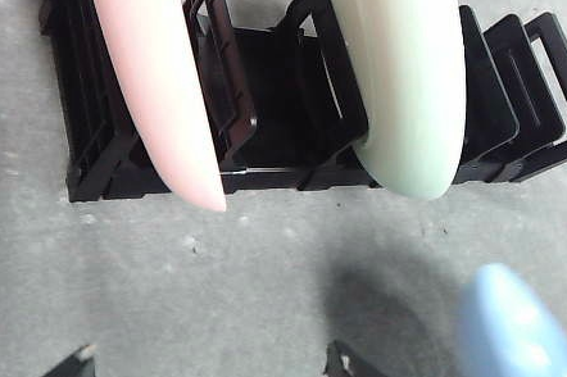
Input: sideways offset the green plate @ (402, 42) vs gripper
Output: Roughly 8.3 cm to the right for the green plate @ (402, 42).
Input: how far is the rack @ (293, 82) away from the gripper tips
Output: Roughly 30.9 cm.
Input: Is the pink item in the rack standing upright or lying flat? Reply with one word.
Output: Upright
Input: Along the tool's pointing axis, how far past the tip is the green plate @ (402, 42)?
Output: The green plate @ (402, 42) is 16.7 cm ahead.
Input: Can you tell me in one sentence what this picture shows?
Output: A black slotted rack on a grey surface holds a pink and a pale green rounded item, with part of a light blue object at the lower right.
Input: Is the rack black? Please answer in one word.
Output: Yes
